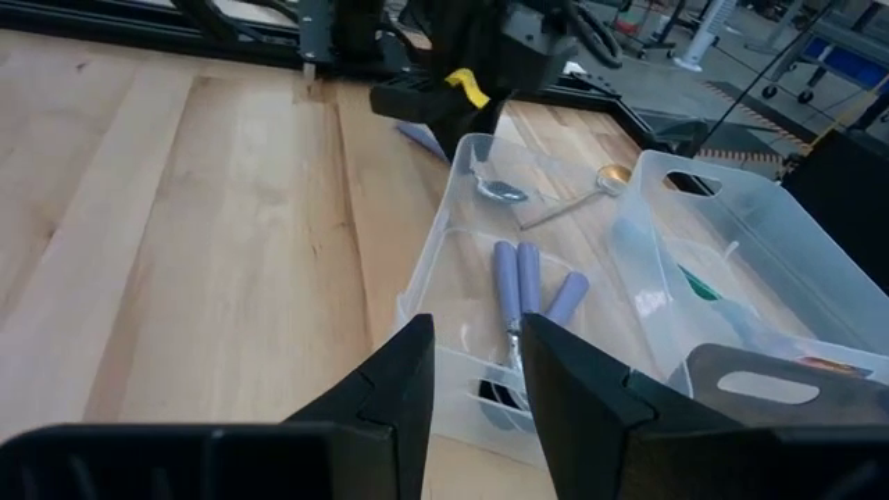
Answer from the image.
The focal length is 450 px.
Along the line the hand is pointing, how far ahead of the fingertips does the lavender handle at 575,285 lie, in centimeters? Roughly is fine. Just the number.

22

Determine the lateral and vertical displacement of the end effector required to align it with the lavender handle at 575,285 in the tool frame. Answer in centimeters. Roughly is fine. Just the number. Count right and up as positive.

[9, -9]

